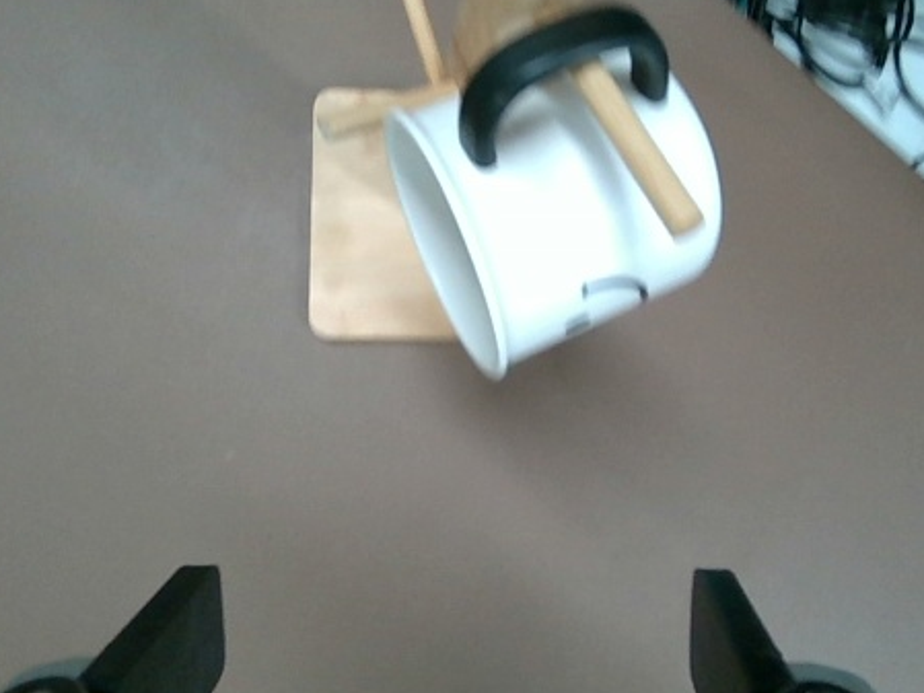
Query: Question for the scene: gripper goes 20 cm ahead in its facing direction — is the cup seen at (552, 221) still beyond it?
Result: no
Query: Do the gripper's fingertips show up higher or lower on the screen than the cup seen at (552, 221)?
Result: lower
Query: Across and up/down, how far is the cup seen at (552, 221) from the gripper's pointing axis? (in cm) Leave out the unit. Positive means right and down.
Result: [2.4, -8.2]
